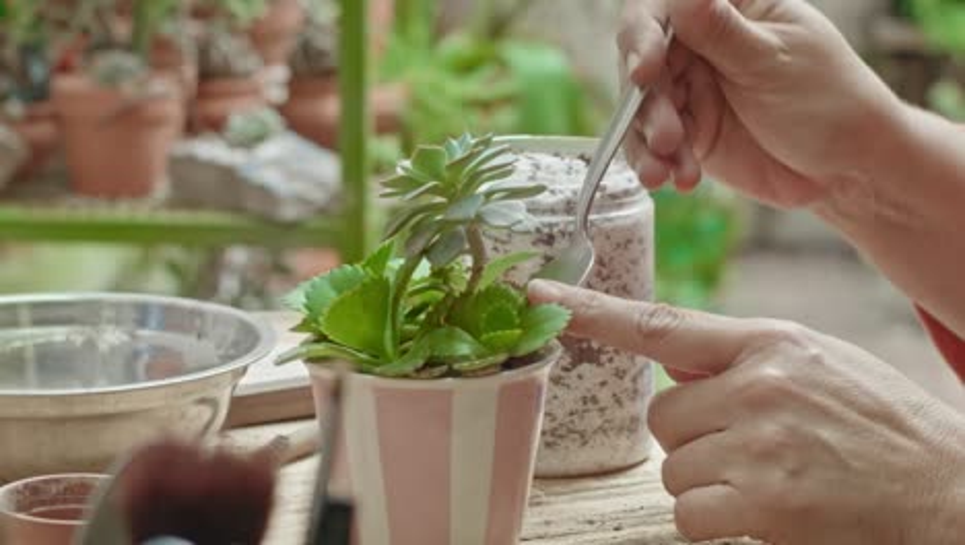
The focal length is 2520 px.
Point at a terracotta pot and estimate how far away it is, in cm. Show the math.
Position in the image: (114, 137)
Edges: (54, 93), (165, 172)
Apparent size = √((165 - 54)² + (172 - 93)²) = 136 px
Real size ≈ 11.8 cm
Depth = focal length · real size / apparent size = 2520 · 11.8 / 136 = 218.6 cm
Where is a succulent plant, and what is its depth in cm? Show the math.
Position in the image: (431, 277)
Edges: (357, 368), (512, 164)
Apparent size = √((512 - 357)² + (368 - 164)²) = 256 px
Real size ≈ 10.1 cm
Depth = focal length · real size / apparent size = 2520 · 10.1 / 256 = 99.4 cm
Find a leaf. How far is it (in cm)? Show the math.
Position in the image: (326, 356)
Edges: (281, 354), (378, 362)
Apparent size = √((378 - 281)² + (362 - 354)²) = 97 px
Real size ≈ 3.8 cm
Depth = focal length · real size / apparent size = 2520 · 3.8 / 97 = 98.7 cm
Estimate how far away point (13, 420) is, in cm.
105.1
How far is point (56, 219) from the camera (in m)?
2.128
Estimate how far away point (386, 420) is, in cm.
98.8
